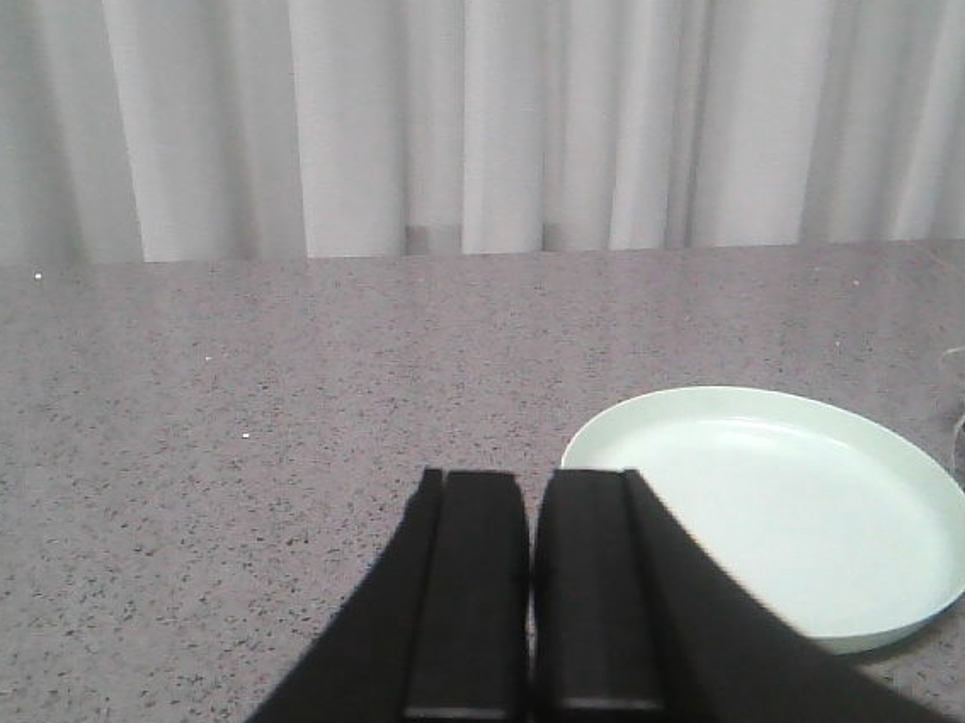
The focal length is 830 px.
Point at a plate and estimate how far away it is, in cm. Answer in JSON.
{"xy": [824, 511], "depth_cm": 40.0}
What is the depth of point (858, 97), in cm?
73.8
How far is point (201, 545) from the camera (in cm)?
37.6
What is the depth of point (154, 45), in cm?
62.9
